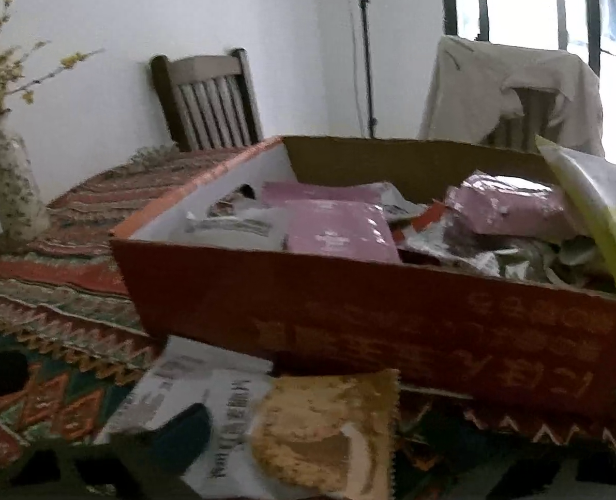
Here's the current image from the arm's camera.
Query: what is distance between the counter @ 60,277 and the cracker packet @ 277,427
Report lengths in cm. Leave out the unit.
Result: 30.2
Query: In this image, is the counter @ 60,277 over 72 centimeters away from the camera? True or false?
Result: False.
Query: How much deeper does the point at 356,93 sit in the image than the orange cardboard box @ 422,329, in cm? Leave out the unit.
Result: 154.4
